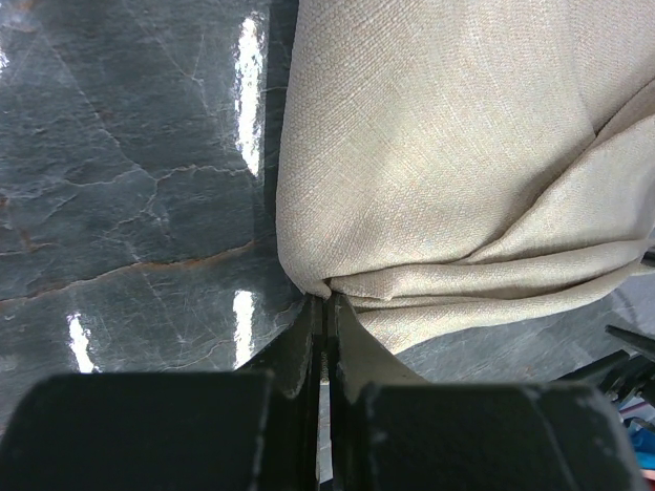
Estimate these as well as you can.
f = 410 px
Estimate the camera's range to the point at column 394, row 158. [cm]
13.0

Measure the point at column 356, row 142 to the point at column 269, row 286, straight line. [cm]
5.6

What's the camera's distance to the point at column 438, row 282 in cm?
16.0

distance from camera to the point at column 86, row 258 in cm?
10.6

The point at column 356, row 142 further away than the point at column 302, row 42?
yes

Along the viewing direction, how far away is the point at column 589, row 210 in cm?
19.2

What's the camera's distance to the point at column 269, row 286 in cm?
14.1

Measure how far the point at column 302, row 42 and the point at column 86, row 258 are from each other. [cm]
7.7

